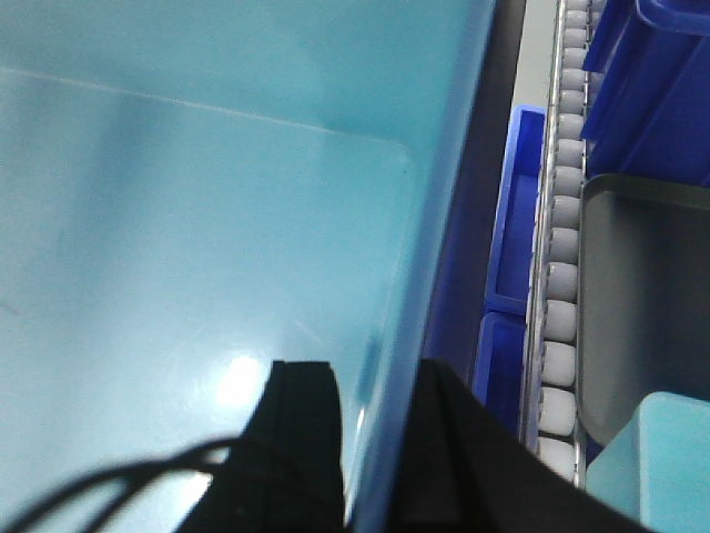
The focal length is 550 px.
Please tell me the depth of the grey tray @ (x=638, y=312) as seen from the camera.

roughly 43.7 cm

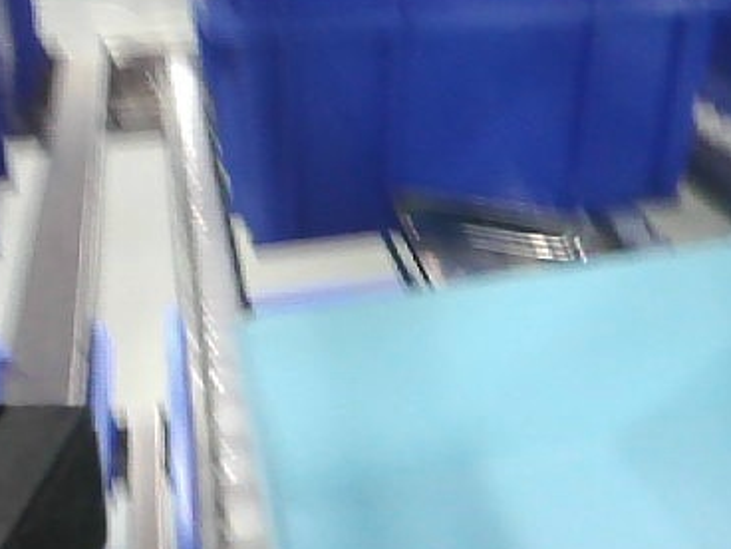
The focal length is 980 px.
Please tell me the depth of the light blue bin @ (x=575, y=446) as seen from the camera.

roughly 46.9 cm

